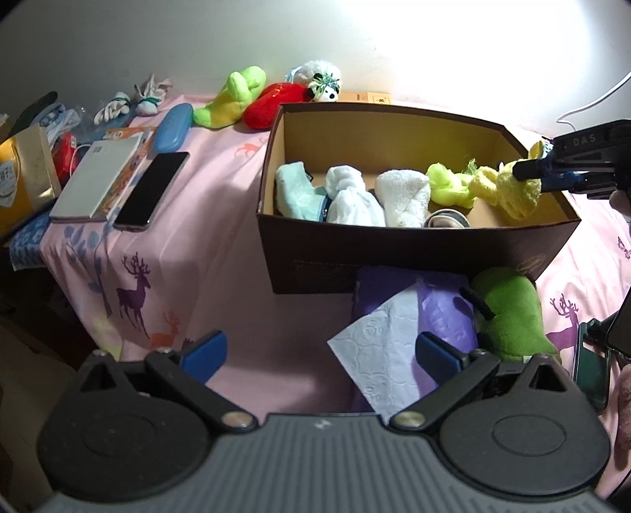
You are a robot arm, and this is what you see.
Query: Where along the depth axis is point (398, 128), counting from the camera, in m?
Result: 0.350
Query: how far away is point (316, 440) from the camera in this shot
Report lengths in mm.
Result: 53
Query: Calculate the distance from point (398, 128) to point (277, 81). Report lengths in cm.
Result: 39.3
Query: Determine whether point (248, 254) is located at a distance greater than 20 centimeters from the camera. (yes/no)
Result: Yes.
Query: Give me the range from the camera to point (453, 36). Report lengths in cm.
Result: 44.4
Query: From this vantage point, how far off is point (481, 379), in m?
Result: 0.074
